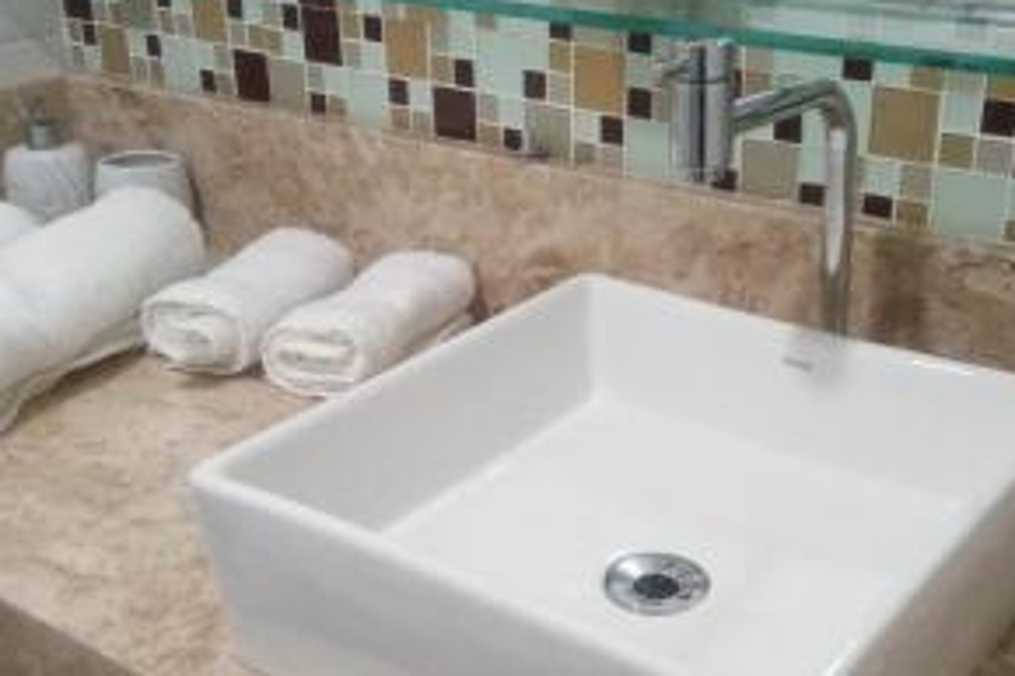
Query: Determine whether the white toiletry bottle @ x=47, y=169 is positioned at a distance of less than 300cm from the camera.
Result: Yes.
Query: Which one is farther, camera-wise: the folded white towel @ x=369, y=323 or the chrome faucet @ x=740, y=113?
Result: The folded white towel.
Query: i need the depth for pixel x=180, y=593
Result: 108.2cm.
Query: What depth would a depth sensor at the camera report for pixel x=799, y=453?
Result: 117.7cm.
